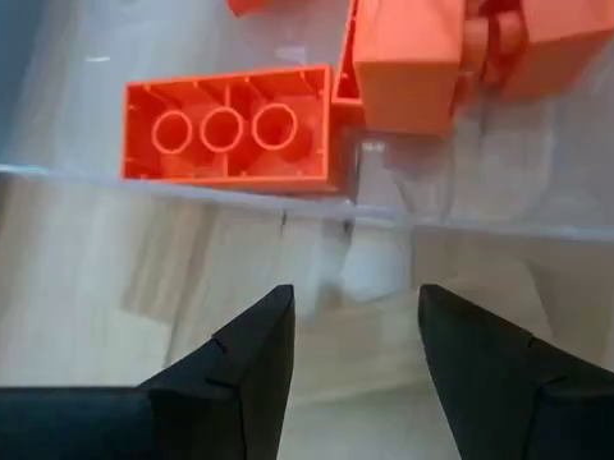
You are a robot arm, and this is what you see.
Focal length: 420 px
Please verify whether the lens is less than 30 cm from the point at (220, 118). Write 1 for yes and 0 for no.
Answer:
1
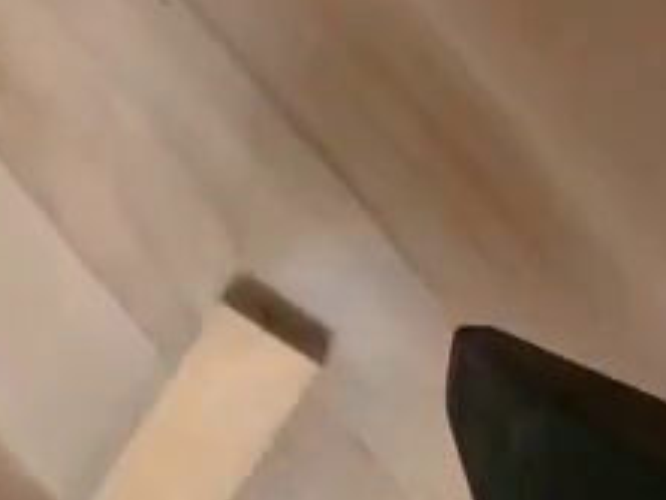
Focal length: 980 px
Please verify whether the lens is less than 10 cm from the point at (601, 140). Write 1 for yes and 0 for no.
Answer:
0
